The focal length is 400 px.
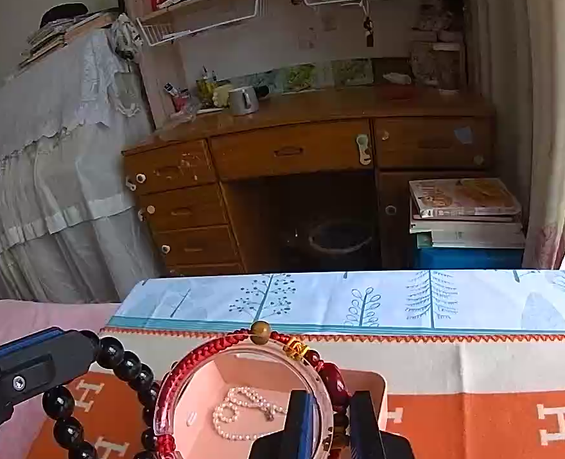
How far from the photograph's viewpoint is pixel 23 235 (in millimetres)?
1449

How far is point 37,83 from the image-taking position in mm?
1384

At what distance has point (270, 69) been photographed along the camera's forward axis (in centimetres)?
157.5

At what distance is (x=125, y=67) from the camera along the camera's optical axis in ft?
4.532

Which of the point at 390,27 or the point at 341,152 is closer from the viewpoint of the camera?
the point at 341,152

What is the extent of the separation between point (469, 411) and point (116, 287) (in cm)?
143.5

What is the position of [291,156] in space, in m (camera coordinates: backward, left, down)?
(-1.170, -0.023, -0.220)

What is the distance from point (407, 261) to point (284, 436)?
1.215 m

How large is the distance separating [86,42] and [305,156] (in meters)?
0.994

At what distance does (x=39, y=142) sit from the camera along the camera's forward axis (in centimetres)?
136.2

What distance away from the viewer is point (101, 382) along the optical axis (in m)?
0.429

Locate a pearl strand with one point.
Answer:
[240, 414]

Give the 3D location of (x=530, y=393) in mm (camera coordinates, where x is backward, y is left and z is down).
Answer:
(-289, -230, 145)

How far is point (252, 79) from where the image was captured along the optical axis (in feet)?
5.291

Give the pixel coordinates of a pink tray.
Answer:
[377,381]

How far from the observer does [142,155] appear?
1282 mm

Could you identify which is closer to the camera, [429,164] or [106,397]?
[106,397]

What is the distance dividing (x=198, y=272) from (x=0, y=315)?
76.9cm

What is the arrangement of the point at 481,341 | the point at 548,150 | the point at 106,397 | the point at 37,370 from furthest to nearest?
1. the point at 548,150
2. the point at 106,397
3. the point at 481,341
4. the point at 37,370
